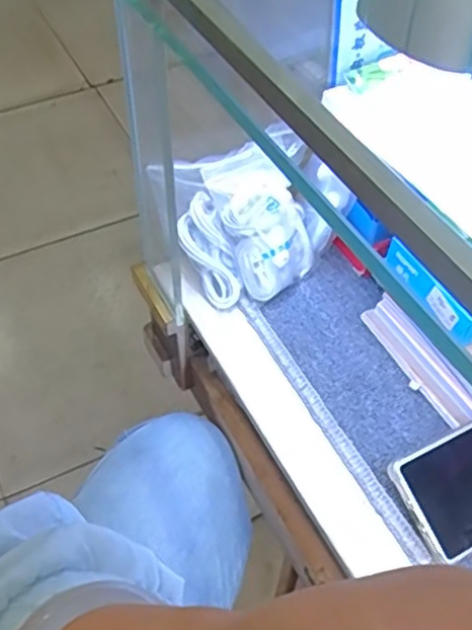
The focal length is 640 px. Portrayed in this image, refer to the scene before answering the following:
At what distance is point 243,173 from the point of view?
1.771 ft

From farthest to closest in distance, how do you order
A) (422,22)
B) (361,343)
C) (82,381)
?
(82,381) > (361,343) > (422,22)

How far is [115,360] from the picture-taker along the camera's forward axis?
1.32 meters

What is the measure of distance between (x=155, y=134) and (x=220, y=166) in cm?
7.1

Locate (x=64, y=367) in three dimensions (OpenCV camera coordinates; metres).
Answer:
(-0.351, 0.107, 1.303)

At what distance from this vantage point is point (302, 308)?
0.57 metres

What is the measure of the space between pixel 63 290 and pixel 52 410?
29.6cm

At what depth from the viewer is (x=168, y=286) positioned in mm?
568

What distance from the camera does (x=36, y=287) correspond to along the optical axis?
145.2cm

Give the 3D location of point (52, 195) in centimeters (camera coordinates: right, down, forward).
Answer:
(-46.3, -29.8, 161.8)

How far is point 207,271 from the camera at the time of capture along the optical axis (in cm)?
57.7

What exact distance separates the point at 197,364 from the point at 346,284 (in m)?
0.16

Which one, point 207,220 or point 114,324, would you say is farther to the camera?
point 114,324

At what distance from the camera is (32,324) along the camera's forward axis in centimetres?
136.8

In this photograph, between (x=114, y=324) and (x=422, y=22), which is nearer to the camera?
(x=422, y=22)

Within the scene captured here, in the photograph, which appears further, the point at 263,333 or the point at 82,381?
the point at 82,381

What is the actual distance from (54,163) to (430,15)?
1.54m

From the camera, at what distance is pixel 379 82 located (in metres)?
0.55

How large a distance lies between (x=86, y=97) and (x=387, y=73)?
4.692ft

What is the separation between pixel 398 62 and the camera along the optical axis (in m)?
0.56

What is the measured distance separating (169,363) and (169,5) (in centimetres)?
36.8

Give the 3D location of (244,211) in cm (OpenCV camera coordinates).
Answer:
(0.7, -8.7, 54.4)

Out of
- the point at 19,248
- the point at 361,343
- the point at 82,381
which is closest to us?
the point at 361,343
